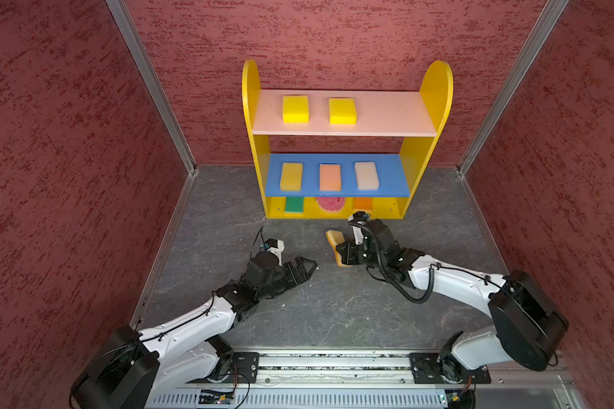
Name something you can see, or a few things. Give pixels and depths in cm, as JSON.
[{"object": "smiley face sponge", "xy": [328, 204], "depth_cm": 104.8}, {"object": "dark yellow sponge", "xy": [291, 178], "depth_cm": 98.0}, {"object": "green yellow sponge", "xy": [294, 204], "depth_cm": 107.1}, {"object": "salmon pink sponge", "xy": [330, 174], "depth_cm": 98.3}, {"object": "pale pink sponge", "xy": [367, 175], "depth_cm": 99.1}]
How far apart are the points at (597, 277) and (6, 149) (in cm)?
127.8
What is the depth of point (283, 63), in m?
0.916
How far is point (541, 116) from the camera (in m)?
0.860
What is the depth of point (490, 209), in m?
1.098
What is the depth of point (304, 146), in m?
1.191
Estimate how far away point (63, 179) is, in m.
0.636
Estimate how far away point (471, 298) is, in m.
0.516
